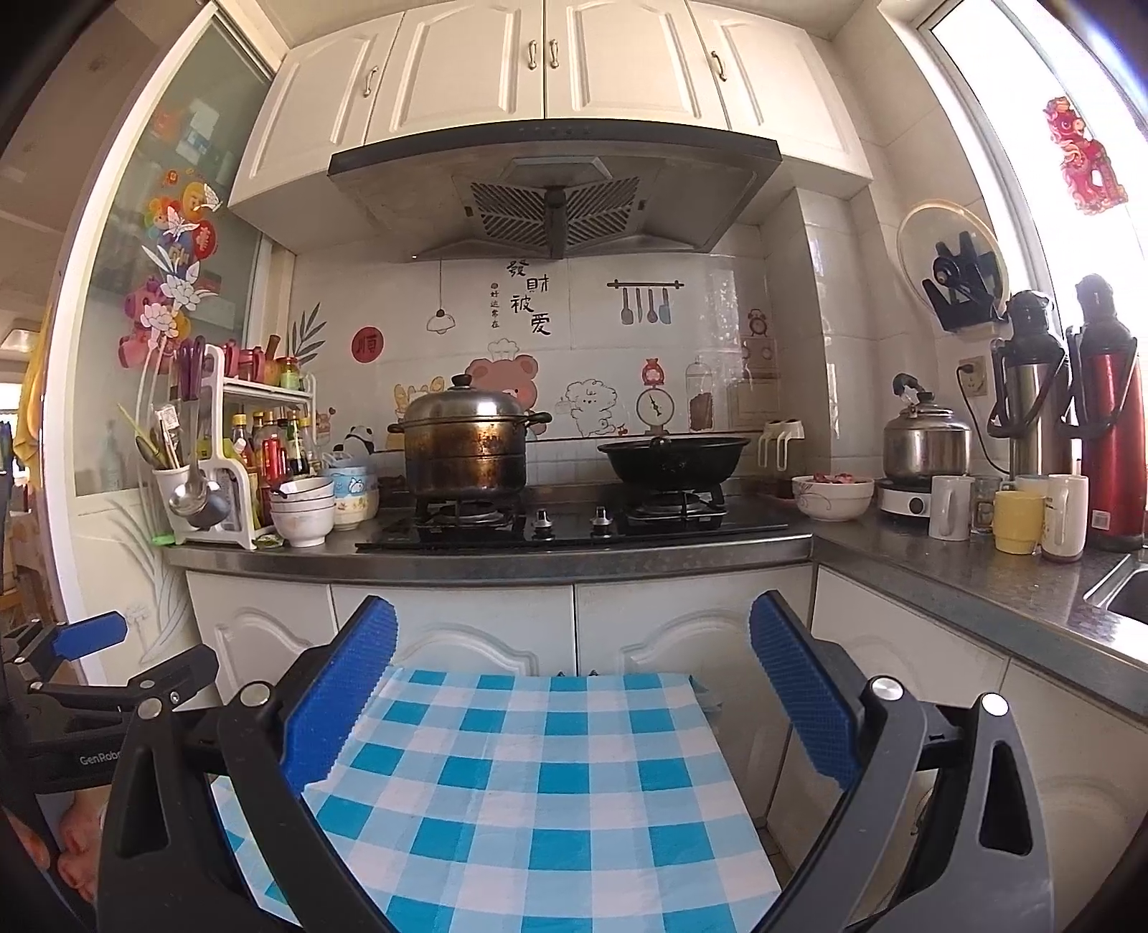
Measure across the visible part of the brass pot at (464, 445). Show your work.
Actual size ≈ 26.3 cm
Edge pixels: (405, 417), (525, 475)
Size in pixels = √((525 - 405)² + (475 - 417)²) = 133 px
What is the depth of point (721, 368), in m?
1.155
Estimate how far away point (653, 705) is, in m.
0.558
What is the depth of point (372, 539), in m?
0.702
